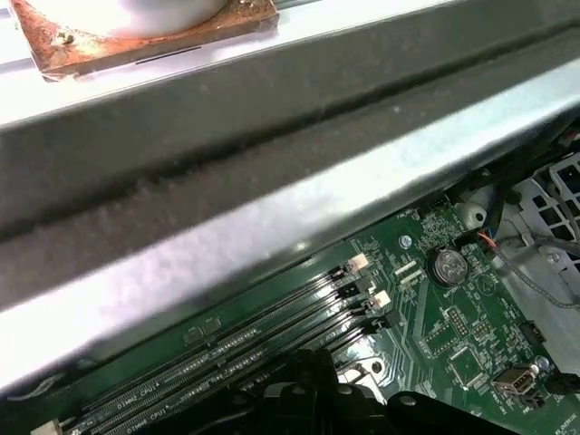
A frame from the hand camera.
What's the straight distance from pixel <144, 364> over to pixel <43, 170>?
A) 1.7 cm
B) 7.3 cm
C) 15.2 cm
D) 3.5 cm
C
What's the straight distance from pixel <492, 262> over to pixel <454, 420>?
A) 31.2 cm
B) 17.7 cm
B
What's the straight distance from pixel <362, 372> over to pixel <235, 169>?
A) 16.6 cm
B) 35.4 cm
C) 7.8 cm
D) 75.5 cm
A
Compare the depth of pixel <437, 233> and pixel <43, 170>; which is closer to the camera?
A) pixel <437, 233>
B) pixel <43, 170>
B
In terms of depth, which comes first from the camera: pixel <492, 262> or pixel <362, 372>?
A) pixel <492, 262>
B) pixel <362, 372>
B
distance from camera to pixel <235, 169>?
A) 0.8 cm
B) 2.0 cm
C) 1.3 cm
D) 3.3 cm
D
